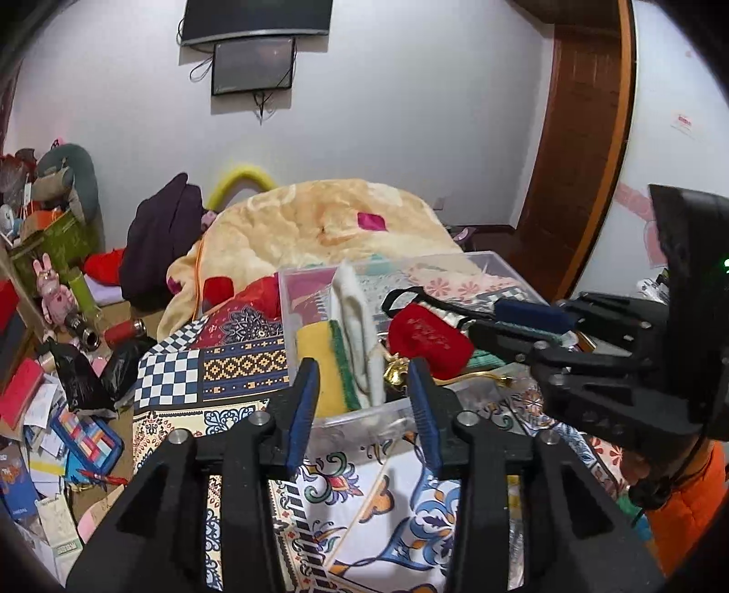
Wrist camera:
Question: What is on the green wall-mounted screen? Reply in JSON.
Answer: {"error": "the wall-mounted screens are dark, not green", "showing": "nothing visible"}

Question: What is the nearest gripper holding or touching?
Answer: Apparently the clear plastic bin

Question: How far back is the spot at pixel 396,216 relative to the spot at pixel 381,412, as seen by the camera, in mm?
Answer: It's 656 millimetres farther away.

Question: What is the distance between the point near 356,315 and the spot at pixel 396,216, measured point to point, in mm?
Answer: Around 664 millimetres, point to point.

Question: Quick check: how far is the beige blanket near 328,219 from the red pouch near 431,340, in mm?
Answer: Just about 588 millimetres.

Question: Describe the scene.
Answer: A clear plastic bin holding cloths, a red item and other small things sits on a surface covered with patterned fabric, with black gripper jaws in front of it. Behind it is a pale blanket with a pink patch, and clutter is piled on the left. Screens hang on the pale wall, and a brown door is on the right.

Question: Estimate the distance from the camera to the wooden door near 579,137. Use mm.
Answer: Its depth is about 1339 millimetres.

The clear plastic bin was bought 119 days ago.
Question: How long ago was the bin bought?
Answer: 119 days ago

